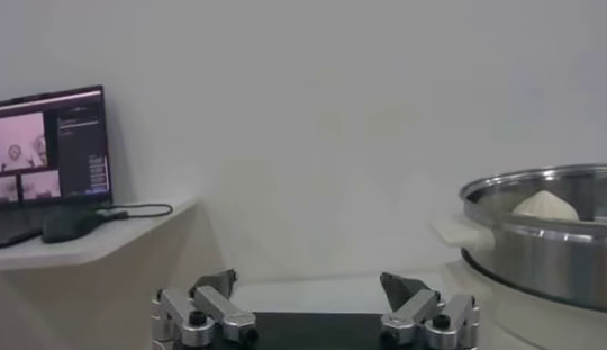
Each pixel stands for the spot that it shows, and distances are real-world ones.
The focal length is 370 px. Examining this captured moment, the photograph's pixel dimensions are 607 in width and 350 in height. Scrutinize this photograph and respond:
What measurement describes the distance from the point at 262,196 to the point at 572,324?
1.873 feet

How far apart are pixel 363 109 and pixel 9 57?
0.814 m

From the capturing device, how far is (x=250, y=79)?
2.492ft

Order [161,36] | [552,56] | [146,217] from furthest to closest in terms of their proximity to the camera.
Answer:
[161,36]
[552,56]
[146,217]

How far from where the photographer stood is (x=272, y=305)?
687 millimetres

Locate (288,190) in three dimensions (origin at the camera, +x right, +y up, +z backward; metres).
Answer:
(-0.032, -0.033, -0.773)

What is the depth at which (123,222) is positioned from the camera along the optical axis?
0.619 m

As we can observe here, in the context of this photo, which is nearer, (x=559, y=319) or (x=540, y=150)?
(x=559, y=319)

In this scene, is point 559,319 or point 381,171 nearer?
point 559,319

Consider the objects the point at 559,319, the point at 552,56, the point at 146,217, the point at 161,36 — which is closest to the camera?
the point at 559,319

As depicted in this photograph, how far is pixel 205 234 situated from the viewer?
0.812 meters

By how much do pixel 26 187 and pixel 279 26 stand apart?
2.167 feet

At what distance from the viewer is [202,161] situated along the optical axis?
2.603ft

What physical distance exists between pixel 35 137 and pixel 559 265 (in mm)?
962

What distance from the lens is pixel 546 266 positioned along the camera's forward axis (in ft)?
1.050

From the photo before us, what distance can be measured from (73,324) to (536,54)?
118.2 centimetres

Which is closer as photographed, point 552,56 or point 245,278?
point 552,56

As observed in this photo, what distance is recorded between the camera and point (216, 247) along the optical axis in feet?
2.661

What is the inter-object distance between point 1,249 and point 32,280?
0.466 m

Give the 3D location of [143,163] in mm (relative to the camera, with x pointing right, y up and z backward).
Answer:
(-357, 25, -814)

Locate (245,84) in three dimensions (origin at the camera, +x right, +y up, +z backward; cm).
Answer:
(-11.9, 18.4, -76.2)

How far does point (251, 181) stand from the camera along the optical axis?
0.782m

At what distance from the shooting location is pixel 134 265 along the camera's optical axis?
84.7cm
